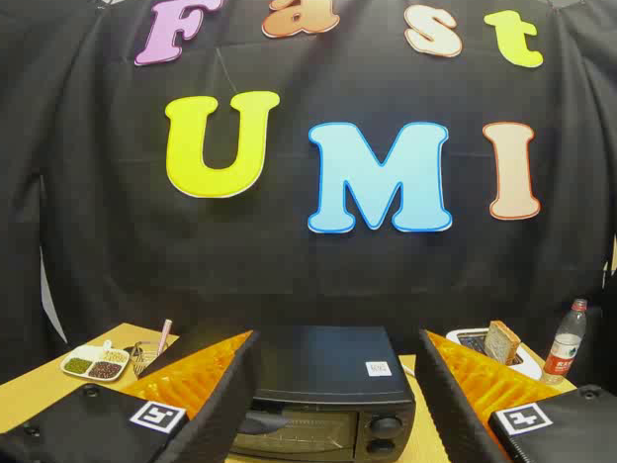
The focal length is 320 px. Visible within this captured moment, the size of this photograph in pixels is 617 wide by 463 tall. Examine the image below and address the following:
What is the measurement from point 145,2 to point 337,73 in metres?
0.810

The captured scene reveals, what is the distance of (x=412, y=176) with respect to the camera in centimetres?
71.2

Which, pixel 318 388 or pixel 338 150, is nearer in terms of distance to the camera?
pixel 318 388

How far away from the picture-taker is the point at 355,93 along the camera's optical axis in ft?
2.301

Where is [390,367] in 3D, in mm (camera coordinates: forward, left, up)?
(395, -105, -220)

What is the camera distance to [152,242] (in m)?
0.756

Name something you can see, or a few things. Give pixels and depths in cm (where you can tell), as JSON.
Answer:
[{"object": "clear plastic bottle", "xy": [567, 344]}, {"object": "white toaster", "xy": [470, 340]}, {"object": "white divided tray", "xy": [95, 362]}, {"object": "black toaster oven", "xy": [325, 397], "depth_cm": 32.9}]

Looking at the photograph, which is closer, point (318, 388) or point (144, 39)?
point (318, 388)

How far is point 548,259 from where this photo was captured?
0.697 meters

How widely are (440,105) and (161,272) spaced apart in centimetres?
86.3

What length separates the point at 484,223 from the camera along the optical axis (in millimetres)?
713

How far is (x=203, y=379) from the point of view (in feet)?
0.330

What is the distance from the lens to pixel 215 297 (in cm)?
76.1

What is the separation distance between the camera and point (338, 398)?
1.068 feet

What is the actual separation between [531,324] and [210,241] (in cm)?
92.3

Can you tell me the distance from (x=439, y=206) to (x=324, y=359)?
0.494 m

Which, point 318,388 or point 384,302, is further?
point 384,302

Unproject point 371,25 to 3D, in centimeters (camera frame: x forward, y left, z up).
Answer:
(67.4, -15.1, 63.5)
